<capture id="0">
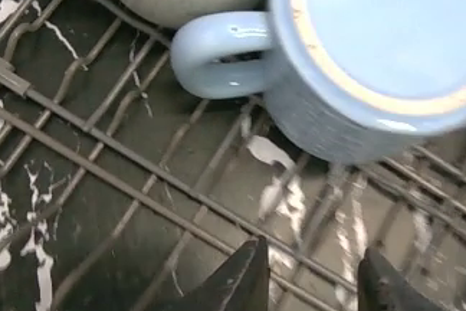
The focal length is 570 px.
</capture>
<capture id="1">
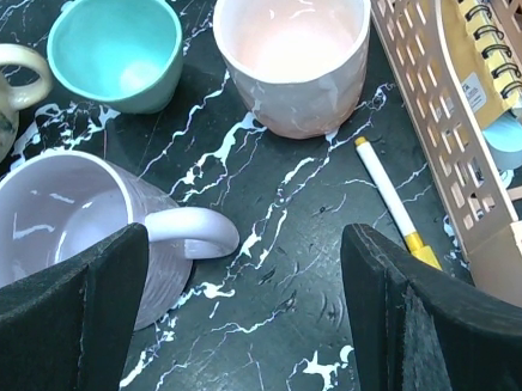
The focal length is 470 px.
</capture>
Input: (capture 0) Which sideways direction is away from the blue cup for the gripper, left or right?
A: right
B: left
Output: B
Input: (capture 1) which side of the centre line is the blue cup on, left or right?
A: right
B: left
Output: B
